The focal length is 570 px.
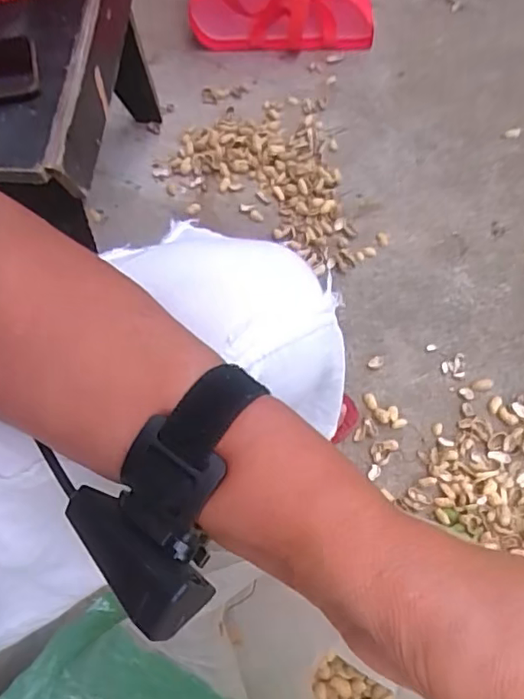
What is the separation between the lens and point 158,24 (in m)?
1.21

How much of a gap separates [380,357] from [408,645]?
66.0cm

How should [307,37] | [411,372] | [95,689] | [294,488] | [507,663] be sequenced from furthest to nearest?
1. [307,37]
2. [411,372]
3. [95,689]
4. [294,488]
5. [507,663]

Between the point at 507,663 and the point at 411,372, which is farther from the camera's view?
the point at 411,372

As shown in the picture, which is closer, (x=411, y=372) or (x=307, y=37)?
(x=411, y=372)

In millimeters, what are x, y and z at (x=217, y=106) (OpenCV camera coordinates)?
(-81, -411, 1084)

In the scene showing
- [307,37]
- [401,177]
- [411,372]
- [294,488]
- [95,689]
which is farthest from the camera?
[307,37]

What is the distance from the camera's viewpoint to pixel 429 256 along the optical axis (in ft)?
2.92

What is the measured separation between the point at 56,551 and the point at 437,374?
1.953 feet

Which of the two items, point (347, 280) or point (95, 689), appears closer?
point (95, 689)

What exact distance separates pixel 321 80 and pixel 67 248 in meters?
0.95

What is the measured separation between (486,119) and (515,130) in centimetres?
5.1

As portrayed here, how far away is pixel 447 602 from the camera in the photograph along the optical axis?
159 millimetres

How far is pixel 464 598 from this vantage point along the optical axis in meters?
0.16

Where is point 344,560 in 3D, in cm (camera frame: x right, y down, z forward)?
(2.6, 6.9, 17.4)

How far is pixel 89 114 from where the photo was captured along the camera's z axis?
0.63 metres

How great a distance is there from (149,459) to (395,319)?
0.68 m

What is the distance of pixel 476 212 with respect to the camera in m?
0.93

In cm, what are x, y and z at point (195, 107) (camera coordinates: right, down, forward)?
(-12.1, -41.4, 109.3)

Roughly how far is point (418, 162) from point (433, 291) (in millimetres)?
240

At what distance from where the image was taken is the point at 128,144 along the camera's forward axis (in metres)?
1.02

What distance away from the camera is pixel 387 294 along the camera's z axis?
0.86m

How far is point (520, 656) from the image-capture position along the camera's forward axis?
0.15 m
